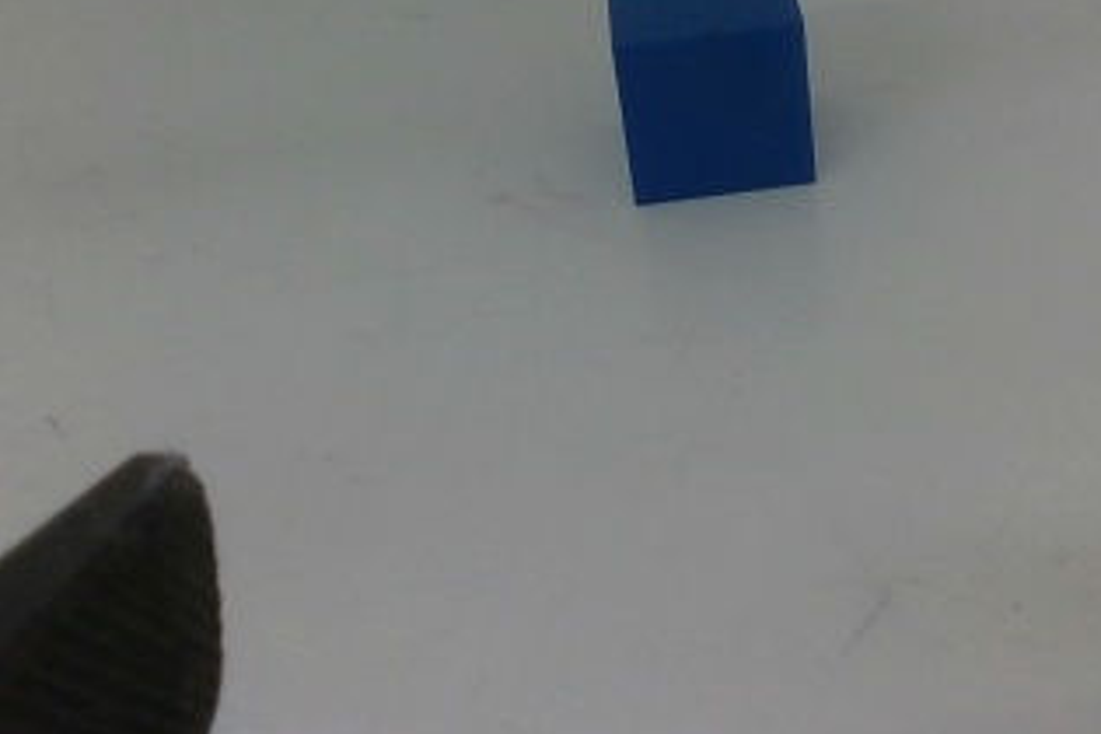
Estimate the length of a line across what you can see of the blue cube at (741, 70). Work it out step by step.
True size ≈ 5.1 cm
Opposite edges: (616, 87), (810, 61)
Apparent size = √((810 - 616)² + (87 - 61)²) = 196 px
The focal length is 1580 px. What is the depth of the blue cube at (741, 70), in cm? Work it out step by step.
Distance = focal length · true size / apparent size = 1580 · 5.1 / 196 = 41.1 cm
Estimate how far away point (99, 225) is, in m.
0.462
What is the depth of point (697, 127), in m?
0.423
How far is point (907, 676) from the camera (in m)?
0.292
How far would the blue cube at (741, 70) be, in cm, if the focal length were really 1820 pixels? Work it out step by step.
Distance = focal length · true size / apparent size = 1820 · 5.1 / 196 = 47.4 cm
